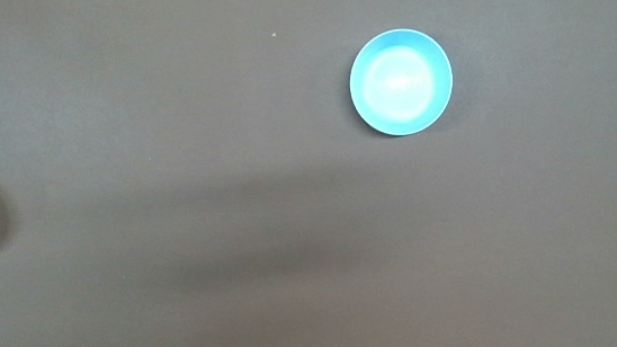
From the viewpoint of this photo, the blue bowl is 53.8cm away.
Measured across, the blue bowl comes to 12.4cm.
